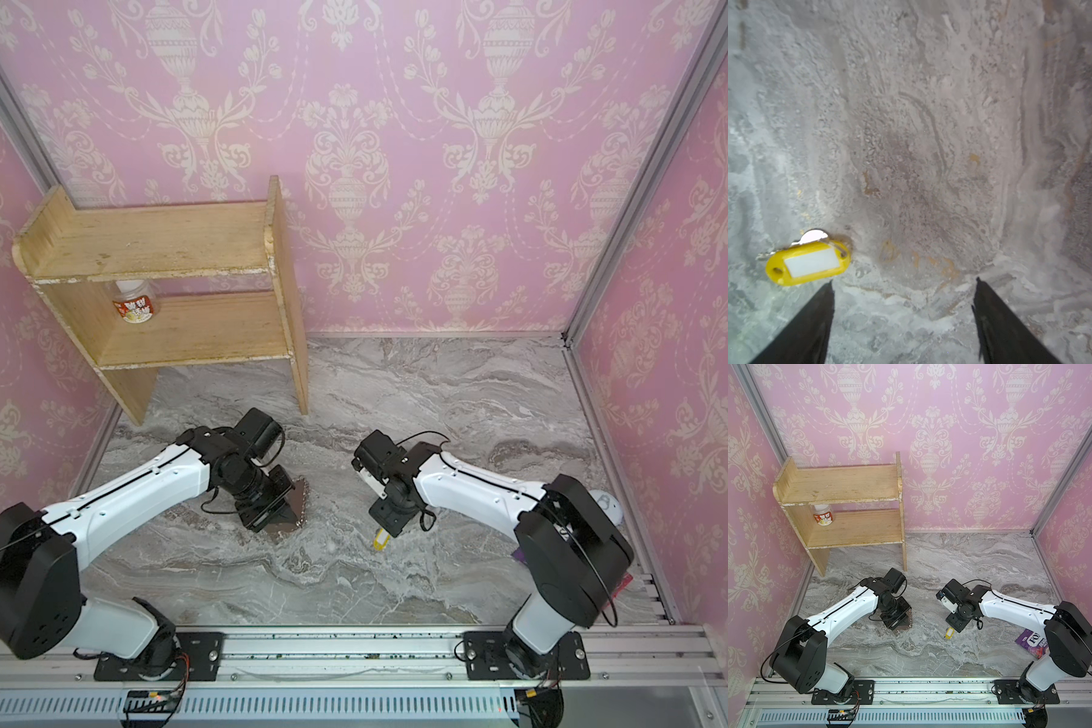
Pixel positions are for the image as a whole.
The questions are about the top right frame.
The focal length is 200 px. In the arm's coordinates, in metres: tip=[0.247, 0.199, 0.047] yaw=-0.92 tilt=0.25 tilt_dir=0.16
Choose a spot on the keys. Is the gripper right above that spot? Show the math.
Keys: at (809, 263)
Spot straight below the gripper: (893, 247)
Gap right in the picture ≈ -0.051 m
Gap up in the picture ≈ -0.004 m
Picture right, in the arm's axes = (cos(yaw), sin(yaw)) = (cos(-0.92), sin(-0.92)) = (0.606, -0.796)
Picture up, in the arm's axes = (-sin(yaw), cos(yaw)) = (0.796, 0.606)
Move = gap right × picture right + gap up × picture up = -0.051 × (0.606, -0.796) + (-0.004) × (0.796, 0.606) = (-0.034, 0.038) m
New position = tip + move = (0.247, 0.199) + (-0.034, 0.038) = (0.213, 0.237) m
Distance to move = √((-0.034)² + 0.038²) = 0.051 m
Lined up (within 0.02 m)? 0.051 ≥ 0.02, so no
